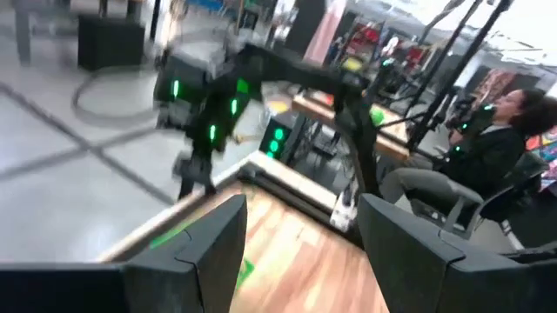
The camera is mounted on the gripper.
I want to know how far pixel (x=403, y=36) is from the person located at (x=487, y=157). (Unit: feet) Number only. 11.8
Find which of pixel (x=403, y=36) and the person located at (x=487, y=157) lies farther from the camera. pixel (x=403, y=36)
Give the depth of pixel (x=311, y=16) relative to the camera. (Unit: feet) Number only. 16.6
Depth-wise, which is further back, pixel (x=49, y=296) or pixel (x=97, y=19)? pixel (x=97, y=19)
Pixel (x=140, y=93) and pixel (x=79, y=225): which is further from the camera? pixel (x=140, y=93)
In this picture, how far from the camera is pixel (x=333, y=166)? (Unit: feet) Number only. 9.4
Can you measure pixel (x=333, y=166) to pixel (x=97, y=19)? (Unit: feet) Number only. 9.1
